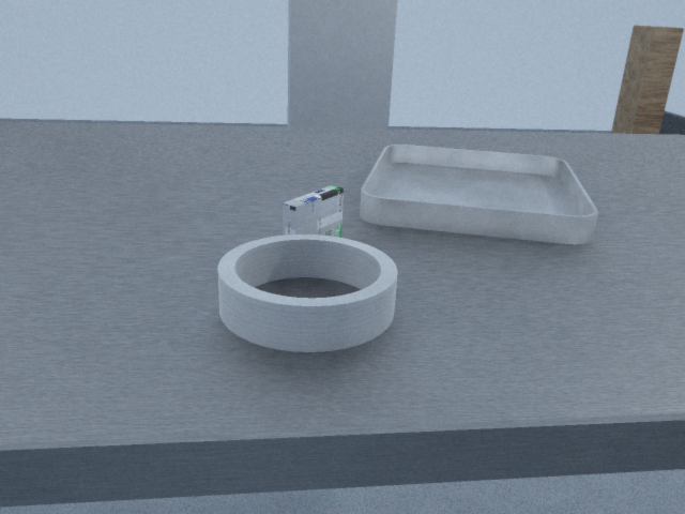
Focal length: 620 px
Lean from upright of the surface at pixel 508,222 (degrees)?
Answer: About 0°
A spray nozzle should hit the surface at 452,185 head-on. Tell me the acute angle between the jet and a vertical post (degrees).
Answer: About 0°
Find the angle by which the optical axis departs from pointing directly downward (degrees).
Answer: About 68°
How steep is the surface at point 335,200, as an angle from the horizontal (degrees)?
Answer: About 90°
